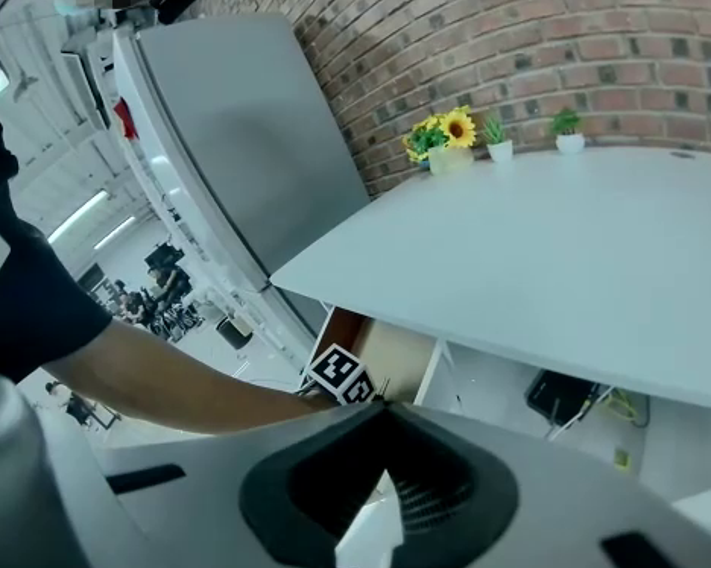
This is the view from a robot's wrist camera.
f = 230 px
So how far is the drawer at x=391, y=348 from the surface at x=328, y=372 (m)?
0.200 meters
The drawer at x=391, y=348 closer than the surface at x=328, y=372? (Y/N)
N
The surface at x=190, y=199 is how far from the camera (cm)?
49.0 centimeters
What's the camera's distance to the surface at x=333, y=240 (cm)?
48.2 centimeters
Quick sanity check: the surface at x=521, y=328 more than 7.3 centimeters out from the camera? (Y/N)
Y
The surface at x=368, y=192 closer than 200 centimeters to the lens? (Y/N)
Y
